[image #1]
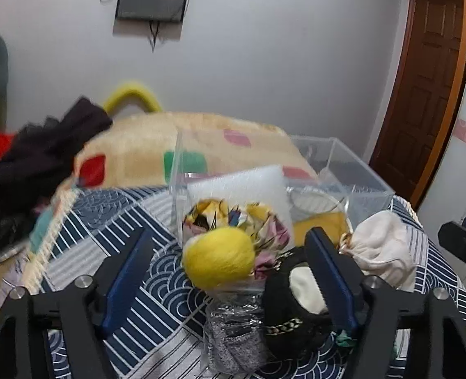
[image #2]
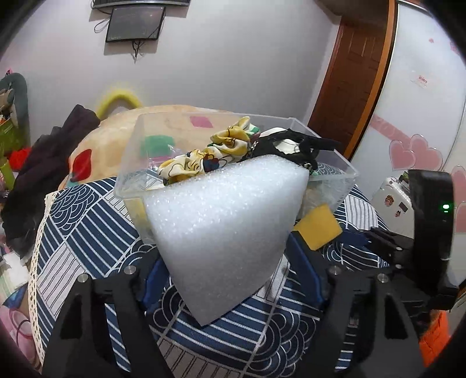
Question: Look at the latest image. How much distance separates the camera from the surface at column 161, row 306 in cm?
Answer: 11.8 centimeters

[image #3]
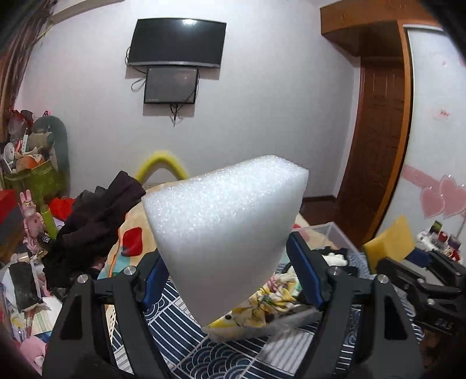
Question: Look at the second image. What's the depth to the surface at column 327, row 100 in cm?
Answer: 174.1 centimeters

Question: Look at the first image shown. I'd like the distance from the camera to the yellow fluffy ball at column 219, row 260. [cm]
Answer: 14.4 centimeters

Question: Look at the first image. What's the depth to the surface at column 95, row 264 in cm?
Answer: 22.5 centimeters

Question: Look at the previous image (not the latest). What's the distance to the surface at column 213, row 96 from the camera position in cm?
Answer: 142.9 centimeters

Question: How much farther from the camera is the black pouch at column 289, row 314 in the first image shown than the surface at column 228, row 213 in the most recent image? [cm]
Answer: 6.8 centimeters

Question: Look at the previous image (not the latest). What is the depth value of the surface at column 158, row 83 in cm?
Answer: 112.4 centimeters

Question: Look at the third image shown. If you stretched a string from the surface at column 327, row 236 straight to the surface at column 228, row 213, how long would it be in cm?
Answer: 31.7 centimeters

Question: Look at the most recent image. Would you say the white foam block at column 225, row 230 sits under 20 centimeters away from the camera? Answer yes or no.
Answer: yes

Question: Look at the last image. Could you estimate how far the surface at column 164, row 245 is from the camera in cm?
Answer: 6.5 centimeters

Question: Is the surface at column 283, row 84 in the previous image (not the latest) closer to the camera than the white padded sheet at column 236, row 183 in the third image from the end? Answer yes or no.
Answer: no

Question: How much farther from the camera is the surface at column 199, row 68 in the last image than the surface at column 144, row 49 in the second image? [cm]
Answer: 26.6 centimeters

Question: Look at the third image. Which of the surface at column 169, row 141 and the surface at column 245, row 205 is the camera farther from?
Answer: the surface at column 169, row 141

